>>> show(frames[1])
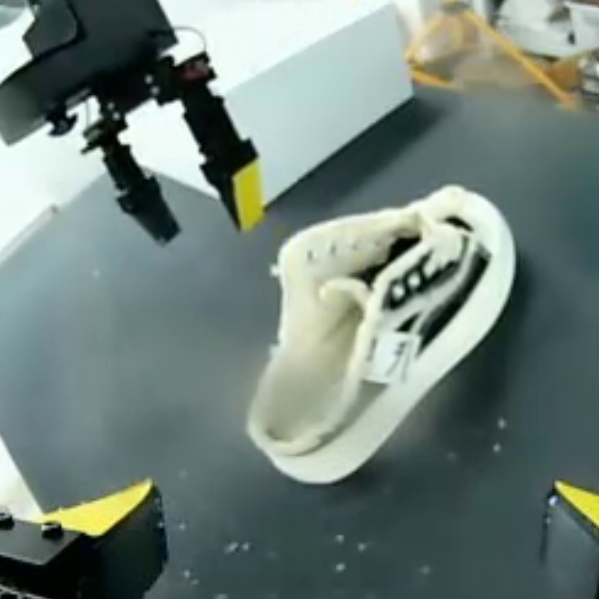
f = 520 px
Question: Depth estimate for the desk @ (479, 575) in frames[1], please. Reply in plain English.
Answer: Depth: 266 mm.

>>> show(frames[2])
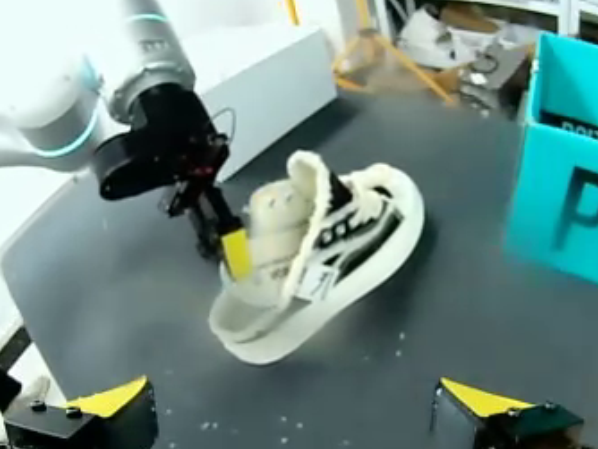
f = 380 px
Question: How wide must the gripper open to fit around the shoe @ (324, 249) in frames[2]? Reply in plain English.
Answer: I'd estimate 136 mm.

